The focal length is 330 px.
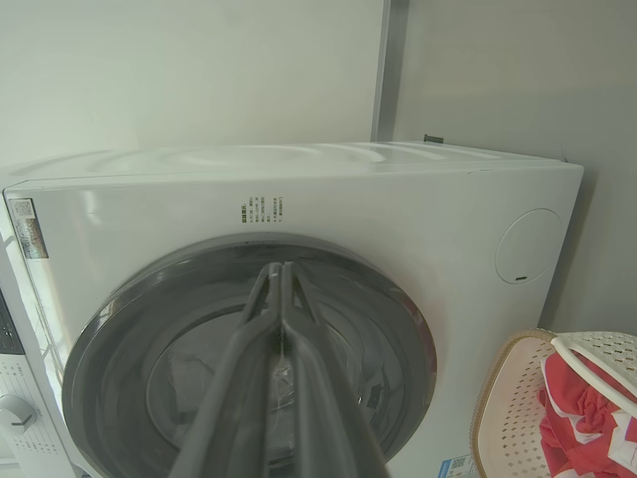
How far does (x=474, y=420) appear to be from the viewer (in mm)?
496

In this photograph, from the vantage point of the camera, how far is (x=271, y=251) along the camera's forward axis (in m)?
0.367

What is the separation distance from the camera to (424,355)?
44.4 cm

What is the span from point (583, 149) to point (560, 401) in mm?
340

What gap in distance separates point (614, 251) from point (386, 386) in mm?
344

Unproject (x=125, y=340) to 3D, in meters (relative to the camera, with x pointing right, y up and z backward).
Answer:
(-0.230, -0.121, -0.364)

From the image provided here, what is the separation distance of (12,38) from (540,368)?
3.963 feet

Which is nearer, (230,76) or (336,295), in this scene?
(336,295)

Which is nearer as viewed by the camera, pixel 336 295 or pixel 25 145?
pixel 336 295

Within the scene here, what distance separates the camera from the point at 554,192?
45.0 cm

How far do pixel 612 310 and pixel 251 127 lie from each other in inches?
32.08

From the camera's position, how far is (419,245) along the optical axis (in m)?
0.433

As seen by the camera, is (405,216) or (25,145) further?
(25,145)

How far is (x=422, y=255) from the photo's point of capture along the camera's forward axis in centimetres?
43.8

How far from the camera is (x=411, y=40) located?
90.2 cm

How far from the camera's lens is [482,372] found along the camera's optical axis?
523 mm

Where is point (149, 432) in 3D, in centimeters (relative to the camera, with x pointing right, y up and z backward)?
(-24.1, -27.7, -42.6)
